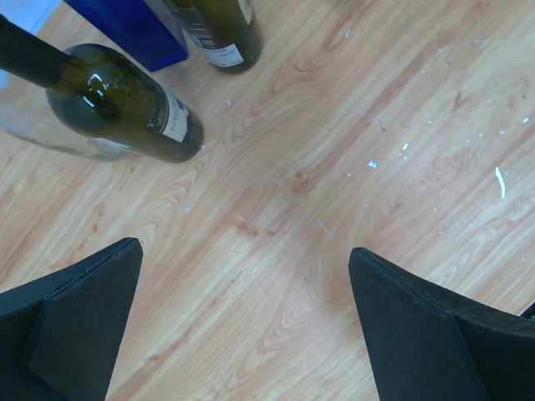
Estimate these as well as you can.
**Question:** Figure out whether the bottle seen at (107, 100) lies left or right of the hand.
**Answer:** left

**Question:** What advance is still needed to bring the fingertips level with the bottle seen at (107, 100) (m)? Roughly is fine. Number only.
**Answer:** 0.15

